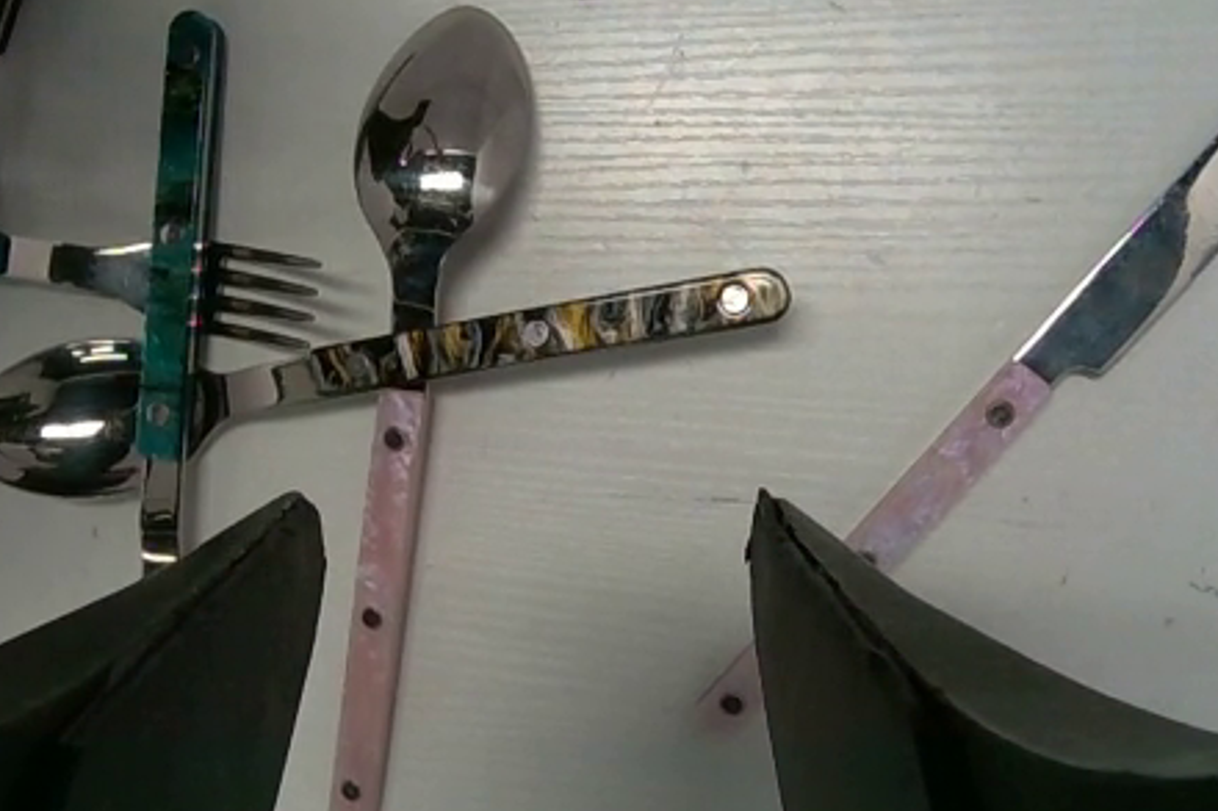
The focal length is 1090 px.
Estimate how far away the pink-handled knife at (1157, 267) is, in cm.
24.2
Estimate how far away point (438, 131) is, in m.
0.27
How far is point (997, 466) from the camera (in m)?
0.25
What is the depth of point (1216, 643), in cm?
24.4
